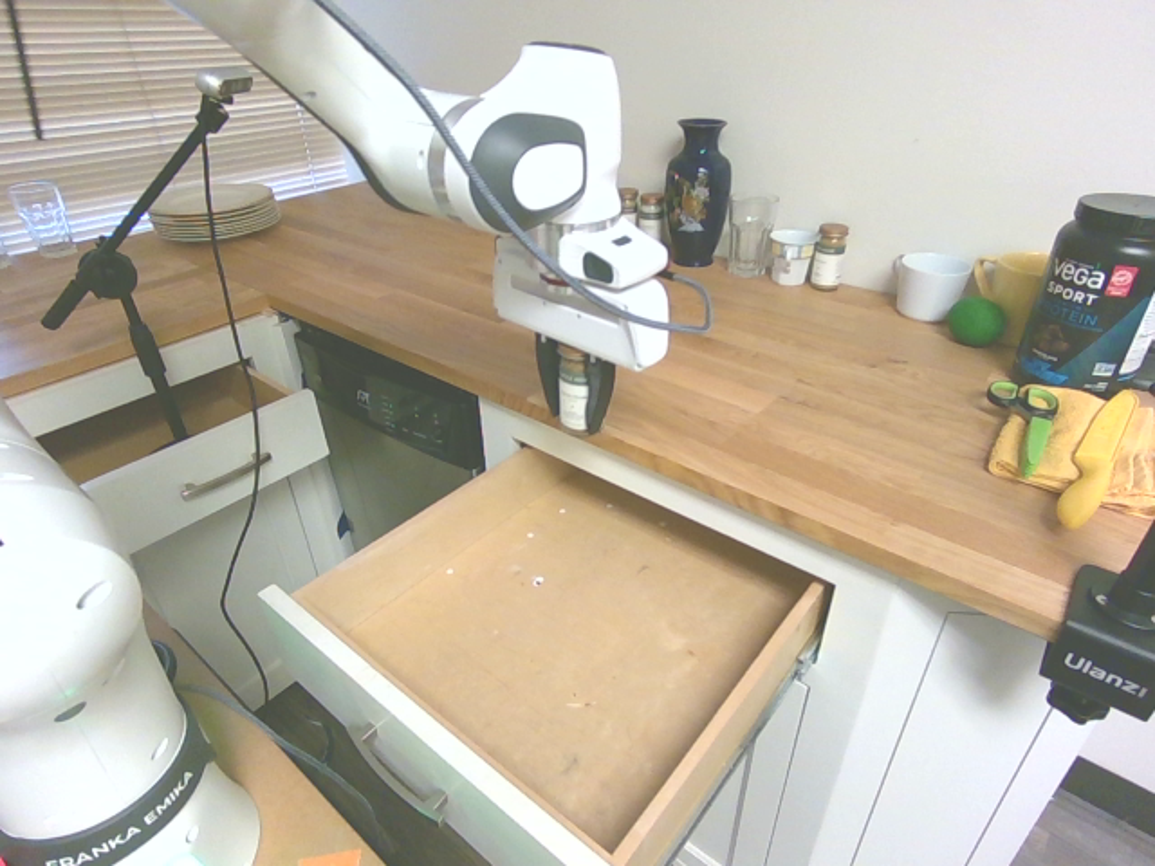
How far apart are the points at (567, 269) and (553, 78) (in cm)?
14.6
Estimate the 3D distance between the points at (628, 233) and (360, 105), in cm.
23.6
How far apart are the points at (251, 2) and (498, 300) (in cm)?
37.7
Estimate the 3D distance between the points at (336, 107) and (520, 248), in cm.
21.5
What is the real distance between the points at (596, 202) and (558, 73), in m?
0.10
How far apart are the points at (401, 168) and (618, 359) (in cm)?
23.7
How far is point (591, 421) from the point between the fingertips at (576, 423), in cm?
3.8
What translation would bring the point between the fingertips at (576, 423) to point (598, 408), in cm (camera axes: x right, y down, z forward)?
2.2, -1.4, -4.0
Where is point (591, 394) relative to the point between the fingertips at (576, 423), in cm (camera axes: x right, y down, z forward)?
1.4, -2.7, -5.3
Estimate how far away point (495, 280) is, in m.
0.70
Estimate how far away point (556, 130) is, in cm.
50.7
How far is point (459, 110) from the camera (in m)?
0.51
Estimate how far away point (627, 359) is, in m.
0.62
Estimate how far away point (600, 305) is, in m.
0.62
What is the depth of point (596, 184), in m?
0.57
